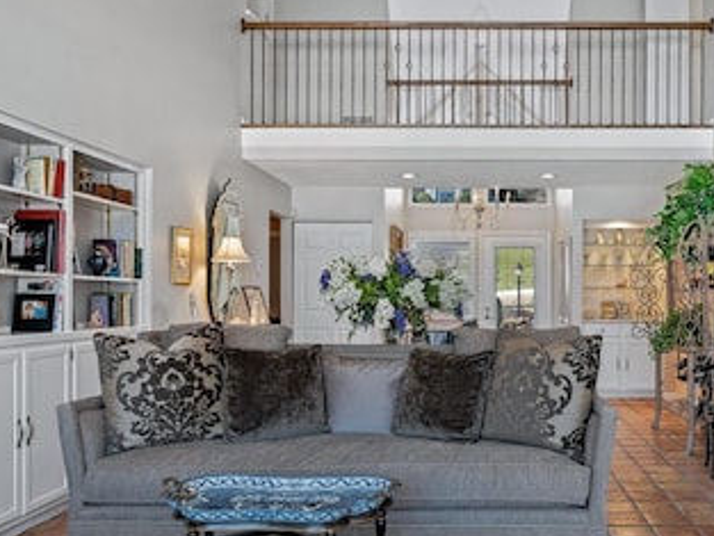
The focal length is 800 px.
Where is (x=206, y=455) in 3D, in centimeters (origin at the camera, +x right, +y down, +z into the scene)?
(-64, 80, 342)

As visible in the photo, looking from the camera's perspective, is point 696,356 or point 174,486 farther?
point 696,356

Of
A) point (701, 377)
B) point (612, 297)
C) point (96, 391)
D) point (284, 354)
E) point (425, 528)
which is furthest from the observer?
point (612, 297)

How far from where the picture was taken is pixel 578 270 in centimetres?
910

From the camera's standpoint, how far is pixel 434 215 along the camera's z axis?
418 inches

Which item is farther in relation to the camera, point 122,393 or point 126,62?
point 126,62

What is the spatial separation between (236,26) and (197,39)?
3.54 ft

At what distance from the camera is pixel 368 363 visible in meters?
3.90

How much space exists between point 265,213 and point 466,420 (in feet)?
16.7

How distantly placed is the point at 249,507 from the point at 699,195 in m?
4.41

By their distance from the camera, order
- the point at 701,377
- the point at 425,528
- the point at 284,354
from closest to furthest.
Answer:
the point at 425,528 < the point at 284,354 < the point at 701,377

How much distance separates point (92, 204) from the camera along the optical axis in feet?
16.4

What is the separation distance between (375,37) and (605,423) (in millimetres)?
6921

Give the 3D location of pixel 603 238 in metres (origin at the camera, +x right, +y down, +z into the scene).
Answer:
(2.91, -0.34, 9.32)

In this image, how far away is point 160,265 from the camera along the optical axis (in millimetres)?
5630

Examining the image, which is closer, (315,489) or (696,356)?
(315,489)

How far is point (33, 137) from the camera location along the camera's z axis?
4307mm

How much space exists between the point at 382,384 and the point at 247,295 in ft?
12.3

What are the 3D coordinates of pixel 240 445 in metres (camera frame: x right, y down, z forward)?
(-0.52, 0.80, 3.57)

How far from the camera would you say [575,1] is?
9.93 m

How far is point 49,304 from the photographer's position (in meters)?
4.34

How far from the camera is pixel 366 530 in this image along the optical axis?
127 inches

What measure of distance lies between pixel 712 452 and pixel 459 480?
2699 mm
